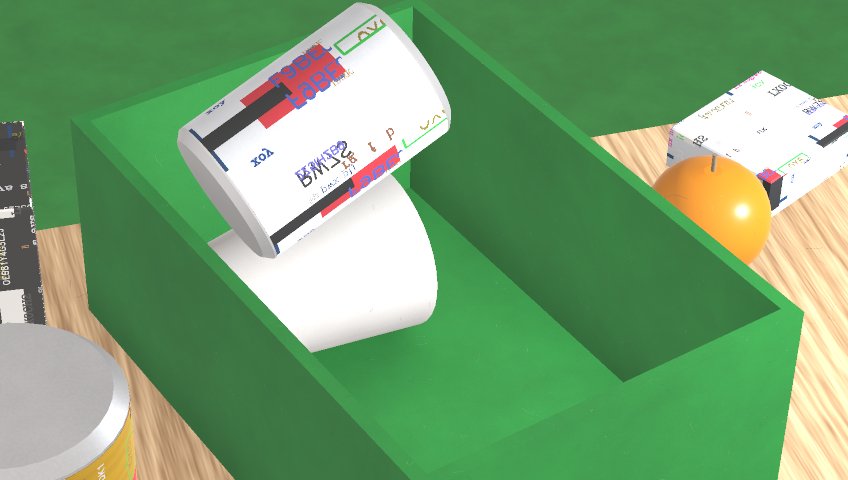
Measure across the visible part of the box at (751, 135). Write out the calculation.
True size ≈ 8.2 cm
Opposite edges: (698, 110), (832, 174)
Size in the image = √((832 - 698)² + (174 - 110)²) = 148 px
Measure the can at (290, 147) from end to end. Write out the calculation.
True size ≈ 12.1 cm
Opposite edges: (213, 203), (420, 53)
Size in the image = √((420 - 213)² + (203 - 53)²) = 256 px
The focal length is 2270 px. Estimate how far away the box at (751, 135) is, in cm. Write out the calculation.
Depth = focal length × true size / size in the image = 2270 × 8.2 / 148 = 125.8 cm
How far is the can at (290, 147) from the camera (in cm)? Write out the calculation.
Depth = focal length × true size / size in the image = 2270 × 12.1 / 256 = 107.3 cm
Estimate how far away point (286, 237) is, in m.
1.03
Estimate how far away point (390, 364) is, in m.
1.13
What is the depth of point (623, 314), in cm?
109.8
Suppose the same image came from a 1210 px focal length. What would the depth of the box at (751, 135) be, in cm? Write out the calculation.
Depth = focal length × true size / size in the image = 1210 × 8.2 / 148 = 67.0 cm
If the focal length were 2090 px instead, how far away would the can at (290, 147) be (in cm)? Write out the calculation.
Depth = focal length × true size / size in the image = 2090 × 12.1 / 256 = 98.8 cm
